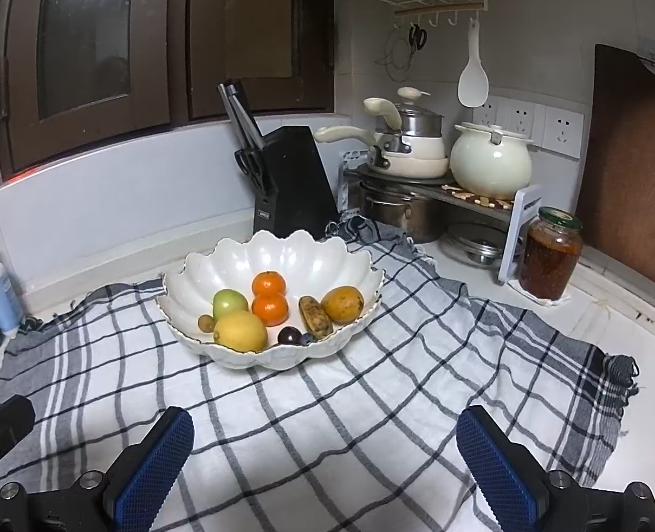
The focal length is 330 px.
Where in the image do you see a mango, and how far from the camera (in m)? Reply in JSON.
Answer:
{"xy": [343, 304], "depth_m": 0.386}

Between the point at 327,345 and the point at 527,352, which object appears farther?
the point at 527,352

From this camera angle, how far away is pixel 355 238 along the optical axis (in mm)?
668

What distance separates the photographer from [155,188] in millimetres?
559

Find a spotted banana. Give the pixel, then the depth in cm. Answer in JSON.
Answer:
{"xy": [316, 315], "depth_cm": 39.2}

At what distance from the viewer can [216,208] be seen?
652 mm

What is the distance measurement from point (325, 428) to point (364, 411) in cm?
4.4

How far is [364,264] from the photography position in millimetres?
464

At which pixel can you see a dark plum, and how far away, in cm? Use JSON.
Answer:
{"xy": [290, 336], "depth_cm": 36.9}

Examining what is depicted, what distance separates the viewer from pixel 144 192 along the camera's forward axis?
550 mm

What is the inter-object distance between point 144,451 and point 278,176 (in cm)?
54.2

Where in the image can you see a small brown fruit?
(206, 323)

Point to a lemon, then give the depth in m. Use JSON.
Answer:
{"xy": [240, 331], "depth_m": 0.326}

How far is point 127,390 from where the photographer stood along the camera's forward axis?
12.39 inches

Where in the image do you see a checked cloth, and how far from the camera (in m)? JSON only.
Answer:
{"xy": [320, 455], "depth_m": 0.257}

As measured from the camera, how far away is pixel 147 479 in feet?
0.215

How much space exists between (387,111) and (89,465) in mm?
629

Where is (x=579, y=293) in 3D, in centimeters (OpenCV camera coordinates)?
(49.8, 3.5, 52.3)

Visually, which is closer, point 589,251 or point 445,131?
point 589,251

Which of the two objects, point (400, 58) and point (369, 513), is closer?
point (369, 513)

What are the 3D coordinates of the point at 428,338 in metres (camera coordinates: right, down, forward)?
(0.128, 0.090, 0.404)

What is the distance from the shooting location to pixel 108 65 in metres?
0.435

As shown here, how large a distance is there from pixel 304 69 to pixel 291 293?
56.2 cm
